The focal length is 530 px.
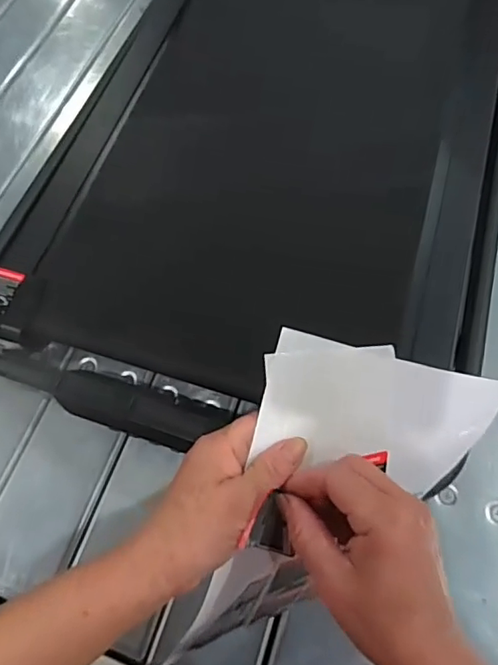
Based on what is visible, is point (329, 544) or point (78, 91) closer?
point (329, 544)

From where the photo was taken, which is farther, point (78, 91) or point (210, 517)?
point (78, 91)

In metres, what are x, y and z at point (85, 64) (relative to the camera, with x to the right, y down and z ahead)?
(-0.270, -0.442, 0.833)

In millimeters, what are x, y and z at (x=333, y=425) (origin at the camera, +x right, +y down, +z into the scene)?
(52, 56, 334)

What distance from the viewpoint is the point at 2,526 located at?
557mm

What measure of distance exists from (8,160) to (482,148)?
646mm

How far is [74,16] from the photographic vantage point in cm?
86.5

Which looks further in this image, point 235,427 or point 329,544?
point 235,427

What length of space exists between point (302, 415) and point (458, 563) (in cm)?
30.7

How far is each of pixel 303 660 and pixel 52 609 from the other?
0.975 ft

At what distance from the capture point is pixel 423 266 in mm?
571

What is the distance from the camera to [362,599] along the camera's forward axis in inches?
10.65

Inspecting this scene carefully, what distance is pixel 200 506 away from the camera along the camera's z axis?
0.290 m

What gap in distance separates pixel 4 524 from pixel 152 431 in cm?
19.6

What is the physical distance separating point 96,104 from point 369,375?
0.563 metres

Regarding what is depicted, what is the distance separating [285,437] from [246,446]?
2.5cm

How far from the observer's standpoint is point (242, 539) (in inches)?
11.58

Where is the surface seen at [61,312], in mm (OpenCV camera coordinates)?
(-199, -24, 563)

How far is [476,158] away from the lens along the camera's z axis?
2.109 feet

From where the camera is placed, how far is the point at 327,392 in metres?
0.331

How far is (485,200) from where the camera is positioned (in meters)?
0.622

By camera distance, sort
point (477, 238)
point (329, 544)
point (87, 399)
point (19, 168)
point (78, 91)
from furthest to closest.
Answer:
point (78, 91) → point (19, 168) → point (477, 238) → point (87, 399) → point (329, 544)

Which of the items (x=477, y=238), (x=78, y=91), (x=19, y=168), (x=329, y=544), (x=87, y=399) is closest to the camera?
(x=329, y=544)
